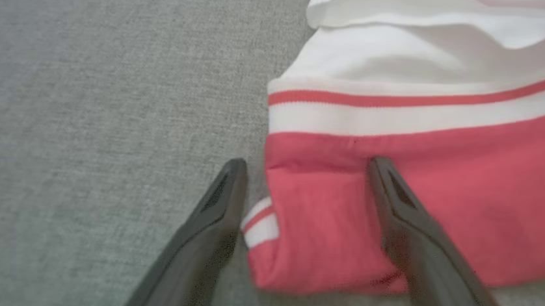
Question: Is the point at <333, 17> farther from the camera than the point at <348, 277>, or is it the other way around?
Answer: The point at <333, 17>.

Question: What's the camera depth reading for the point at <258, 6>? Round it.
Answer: 6 inches.

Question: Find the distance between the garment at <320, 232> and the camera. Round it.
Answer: 3 inches.

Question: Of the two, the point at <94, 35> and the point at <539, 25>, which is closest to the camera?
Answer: The point at <539, 25>.

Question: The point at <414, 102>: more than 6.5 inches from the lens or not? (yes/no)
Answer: No.

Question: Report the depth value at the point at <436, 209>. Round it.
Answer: 3 inches.

